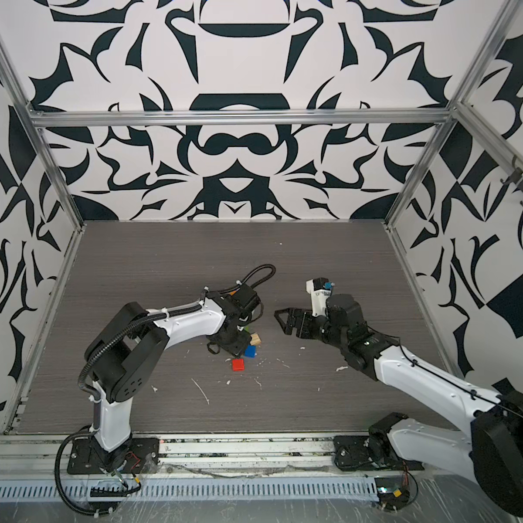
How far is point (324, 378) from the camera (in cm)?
87.2
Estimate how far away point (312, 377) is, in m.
0.87
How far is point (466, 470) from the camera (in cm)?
49.1
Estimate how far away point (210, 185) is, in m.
1.16
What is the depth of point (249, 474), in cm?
73.1
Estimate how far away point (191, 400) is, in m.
0.84
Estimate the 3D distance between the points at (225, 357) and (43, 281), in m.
0.63
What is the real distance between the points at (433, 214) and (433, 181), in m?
0.10
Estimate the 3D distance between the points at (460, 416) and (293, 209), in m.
0.88
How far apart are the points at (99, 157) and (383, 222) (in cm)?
105.7
